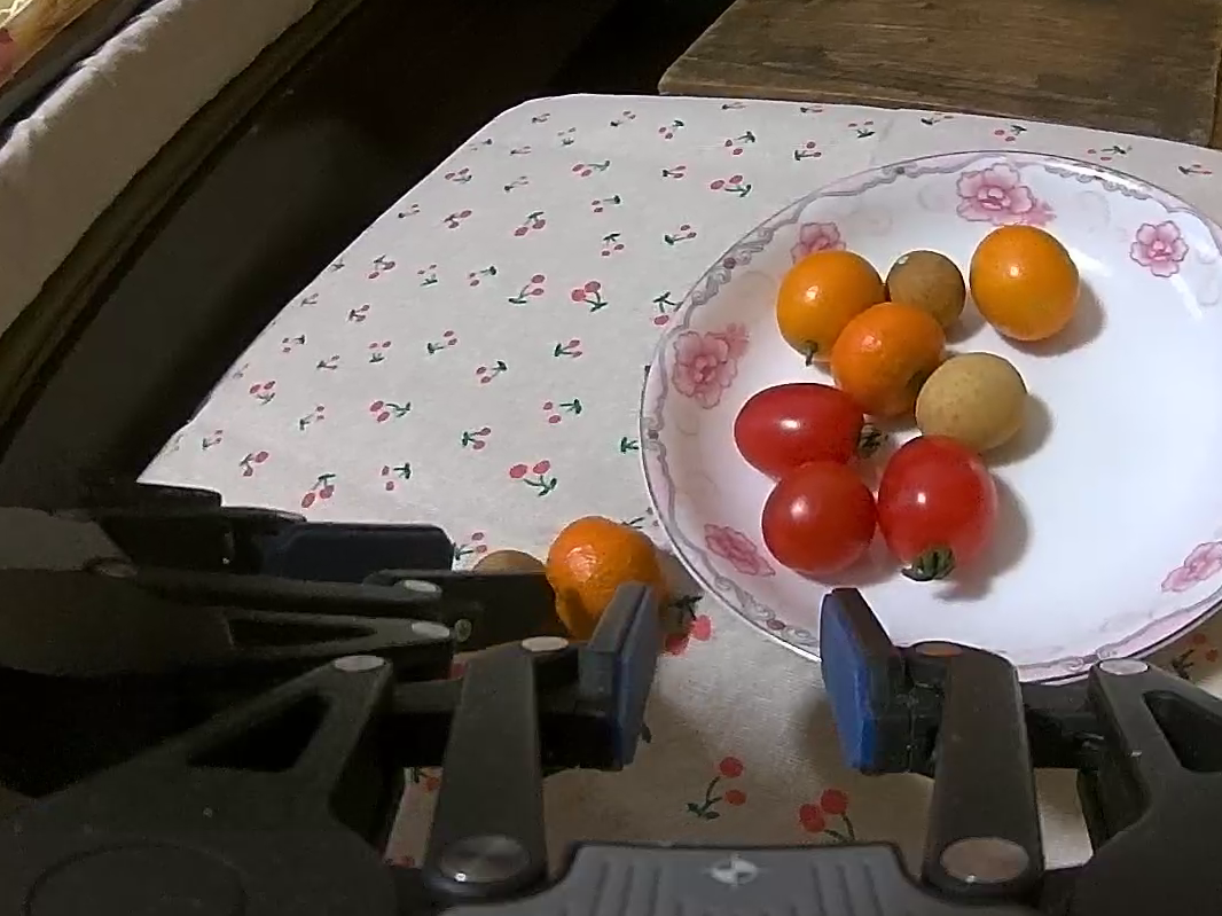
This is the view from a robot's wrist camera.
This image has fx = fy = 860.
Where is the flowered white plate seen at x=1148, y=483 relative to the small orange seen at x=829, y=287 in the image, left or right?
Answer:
right
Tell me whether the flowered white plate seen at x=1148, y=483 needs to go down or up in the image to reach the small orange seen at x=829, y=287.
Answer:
up
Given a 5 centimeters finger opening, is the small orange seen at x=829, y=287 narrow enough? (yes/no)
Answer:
Yes.
